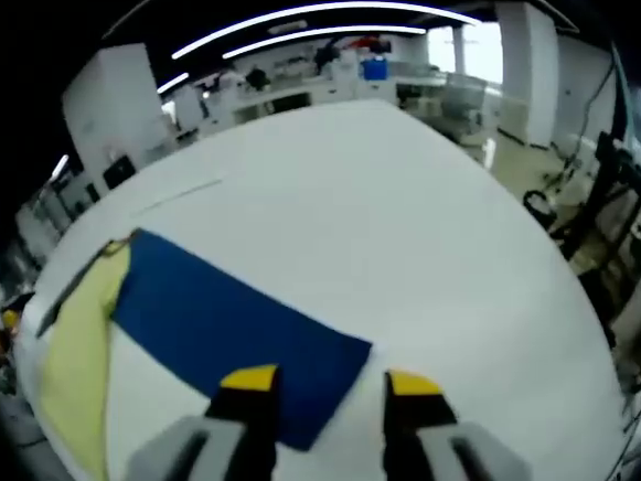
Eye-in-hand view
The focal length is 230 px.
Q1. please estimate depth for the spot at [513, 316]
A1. 4.8 inches.

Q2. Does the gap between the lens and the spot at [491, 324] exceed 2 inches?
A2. Yes.

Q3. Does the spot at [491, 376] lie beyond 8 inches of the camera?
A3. No.

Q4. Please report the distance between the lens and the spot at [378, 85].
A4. 70.4 inches.

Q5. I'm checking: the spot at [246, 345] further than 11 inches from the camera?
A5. No.

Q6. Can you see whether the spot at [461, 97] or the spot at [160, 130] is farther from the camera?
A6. The spot at [160, 130].

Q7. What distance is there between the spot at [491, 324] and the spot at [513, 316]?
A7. 0.9 inches.

